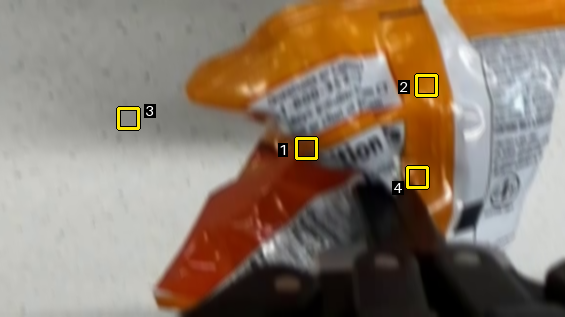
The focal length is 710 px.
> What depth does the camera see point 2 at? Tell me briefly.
The camera's distance to point 2 comes out to 0.163m.
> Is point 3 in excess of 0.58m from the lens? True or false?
False.
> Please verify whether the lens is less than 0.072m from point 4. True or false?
False.
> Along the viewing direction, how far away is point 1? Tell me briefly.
Point 1 has a depth from the camera of 0.164m.
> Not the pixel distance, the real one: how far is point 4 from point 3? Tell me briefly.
As the crow flies, point 4 to point 3 is 0.177m.
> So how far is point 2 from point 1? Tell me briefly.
Straight-line distance, point 2 to point 1: 0.031m.
